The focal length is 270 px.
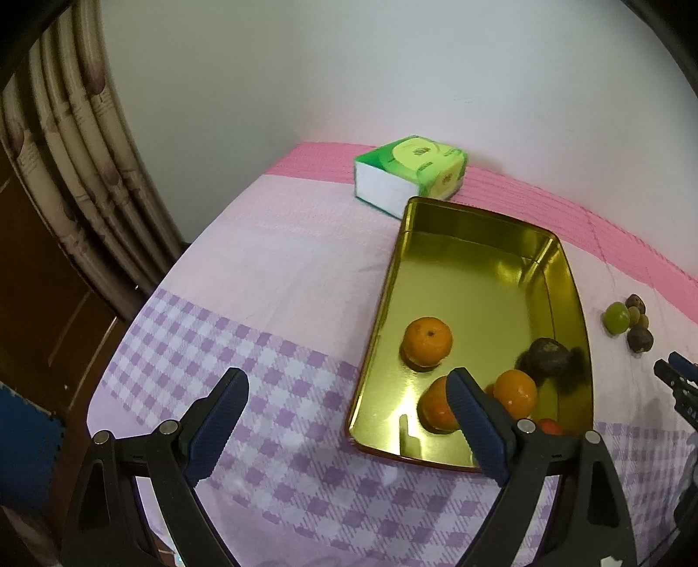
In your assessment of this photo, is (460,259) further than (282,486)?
Yes

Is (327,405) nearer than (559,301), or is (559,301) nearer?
(327,405)

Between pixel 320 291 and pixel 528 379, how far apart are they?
0.195 metres

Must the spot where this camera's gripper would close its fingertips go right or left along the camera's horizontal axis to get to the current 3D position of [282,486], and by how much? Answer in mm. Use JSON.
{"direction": "left", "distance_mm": 45}

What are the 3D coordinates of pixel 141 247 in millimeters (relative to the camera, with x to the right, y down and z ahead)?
(-783, -185, 795)

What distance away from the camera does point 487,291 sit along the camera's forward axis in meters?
0.240

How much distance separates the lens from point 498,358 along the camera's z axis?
0.200 m

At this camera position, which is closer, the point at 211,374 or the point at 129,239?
the point at 211,374

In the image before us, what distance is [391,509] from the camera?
0.462ft

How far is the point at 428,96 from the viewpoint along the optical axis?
333 mm

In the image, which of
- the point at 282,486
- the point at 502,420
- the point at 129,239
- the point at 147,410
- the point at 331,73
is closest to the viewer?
the point at 502,420

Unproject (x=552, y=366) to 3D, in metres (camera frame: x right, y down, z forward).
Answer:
(0.166, 0.056, 0.165)

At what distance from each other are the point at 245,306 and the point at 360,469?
0.580ft

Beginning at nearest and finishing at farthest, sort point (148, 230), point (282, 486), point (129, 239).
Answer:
point (282, 486), point (129, 239), point (148, 230)

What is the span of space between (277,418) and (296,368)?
0.044m

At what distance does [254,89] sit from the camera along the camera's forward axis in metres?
0.402

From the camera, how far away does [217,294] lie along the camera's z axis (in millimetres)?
256

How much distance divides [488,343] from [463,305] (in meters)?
0.042

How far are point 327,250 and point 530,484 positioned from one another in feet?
0.878

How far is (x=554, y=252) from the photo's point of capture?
224 mm

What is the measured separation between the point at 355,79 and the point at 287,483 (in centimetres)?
54.0

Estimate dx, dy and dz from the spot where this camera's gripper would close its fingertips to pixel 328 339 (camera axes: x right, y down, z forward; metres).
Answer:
(-0.015, 0.001, 0.090)

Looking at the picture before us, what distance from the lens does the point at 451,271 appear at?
256 millimetres

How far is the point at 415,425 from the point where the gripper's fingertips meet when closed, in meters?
0.089

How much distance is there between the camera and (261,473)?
0.515 ft

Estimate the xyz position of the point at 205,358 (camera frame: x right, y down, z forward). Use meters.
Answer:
(-0.127, 0.056, 0.215)

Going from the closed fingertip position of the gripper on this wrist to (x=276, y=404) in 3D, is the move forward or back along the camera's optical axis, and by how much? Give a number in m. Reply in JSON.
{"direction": "forward", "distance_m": 0.059}
